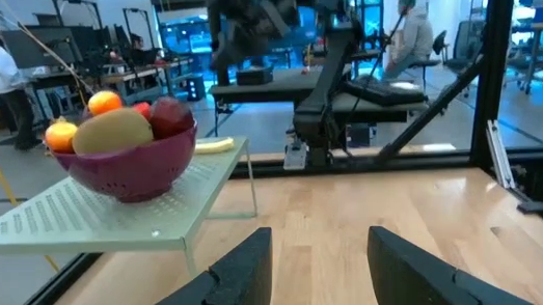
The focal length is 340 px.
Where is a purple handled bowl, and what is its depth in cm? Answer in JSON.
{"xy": [131, 174], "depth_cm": 31.9}
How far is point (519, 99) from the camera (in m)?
4.15
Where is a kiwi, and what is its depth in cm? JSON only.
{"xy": [114, 131], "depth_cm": 30.5}
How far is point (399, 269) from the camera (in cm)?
8.1
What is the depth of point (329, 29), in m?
0.81
